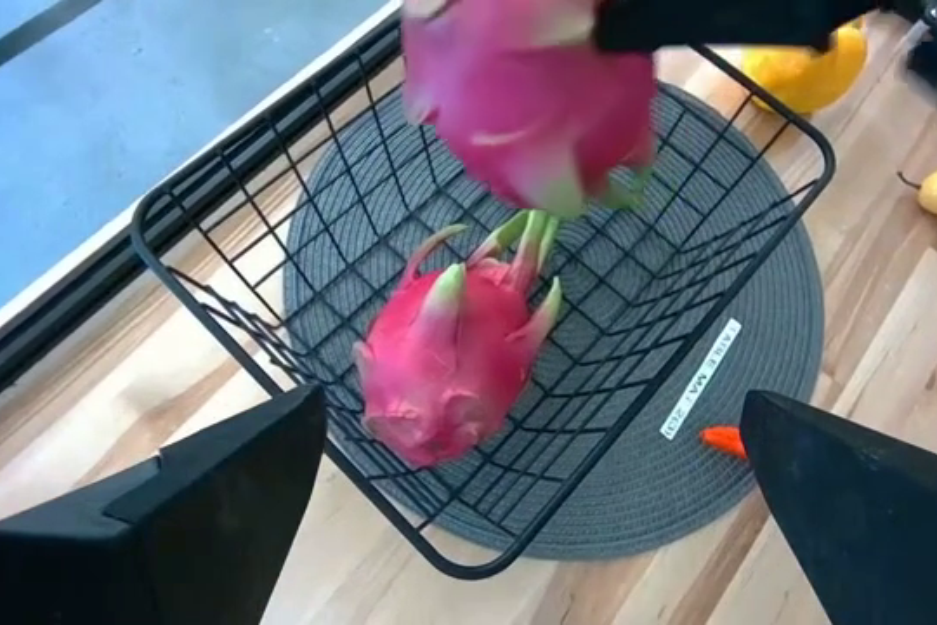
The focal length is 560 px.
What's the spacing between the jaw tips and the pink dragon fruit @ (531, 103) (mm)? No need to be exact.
113
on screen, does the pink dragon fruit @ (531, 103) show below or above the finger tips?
above
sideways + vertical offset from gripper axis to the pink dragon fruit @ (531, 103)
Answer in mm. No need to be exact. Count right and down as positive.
1, -58
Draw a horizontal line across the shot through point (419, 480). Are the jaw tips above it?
yes
